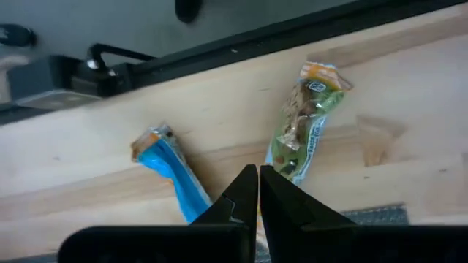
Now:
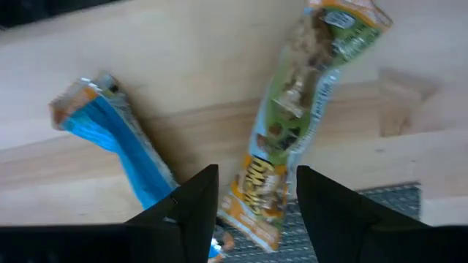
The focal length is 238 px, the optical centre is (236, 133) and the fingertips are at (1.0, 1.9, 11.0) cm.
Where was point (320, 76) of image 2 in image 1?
[310, 122]
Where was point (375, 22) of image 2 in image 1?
[340, 87]
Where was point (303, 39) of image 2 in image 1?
[295, 99]
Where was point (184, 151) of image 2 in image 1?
[215, 179]
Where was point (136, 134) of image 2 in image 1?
[183, 165]
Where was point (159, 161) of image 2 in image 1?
[199, 184]
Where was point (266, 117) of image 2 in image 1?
[273, 152]
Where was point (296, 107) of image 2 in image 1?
[294, 144]
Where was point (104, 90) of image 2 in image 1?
[163, 135]
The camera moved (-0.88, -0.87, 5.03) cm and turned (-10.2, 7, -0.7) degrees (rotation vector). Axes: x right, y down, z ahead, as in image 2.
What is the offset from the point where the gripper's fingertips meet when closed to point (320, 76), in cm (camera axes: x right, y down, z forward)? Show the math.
Same point in image 1: (310, 122)
Lens distortion: small
Without the rotation = (310, 122) rotated by (10.2, -7, 0.7) degrees = (281, 80)
Shift in x = 281 − 320 = -39 px
Pixels from centre = 281 − 236 = 45 px
Depth = (focal length × move right − pixels from centre × move ahead) / shift = (238 × (-0.88) − 45 × 5.03) / (-39) = (-209.44 − 226.35) / (-39) = -435.79 / (-39) = 11.2 cm
Right of the camera = (x − centre x) × depth / focal length = (320 − 236) × 11.2 / 238 = 4.0 cm
Down from the camera = (y − centre y) × depth / focal length = (76 − 133) × 11.2 / 238 = -2.7 cm
Offset = (right, down, depth) − fingertips = (4.0, -2.7, 11.2) − (1.0, 1.9, 11.0) = (3.0, -4.6, 0.2) cm
Is that point where the fingertips would close? no
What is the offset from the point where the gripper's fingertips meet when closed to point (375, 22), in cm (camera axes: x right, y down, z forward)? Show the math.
Same point in image 1: (340, 87)
Lens distortion: small
Without the rotation = (340, 87) rotated by (10.2, -7, 0.7) degrees = (312, 45)
Shift in x = 312 − 375 = -63 px
Pixels from centre = 312 − 236 = 76 px
Depth = (focal length × move right − pixels from centre × move ahead) / shift = (238 × (-0.88) − 76 × 5.03) / (-63) = (-209.44 − 382.28) / (-63) = -591.72 / (-63) = 9.4 cm
Right of the camera ≈ 5.6 cm
Down from the camera ≈ -4.5 cm
Offset = (right, down, depth) − fingertips = (5.6, -4.5, 9.4) − (1.0, 1.9, 11.0) = (4.6, -6.4, -1.6) cm
Is that point where the fingertips would close? no
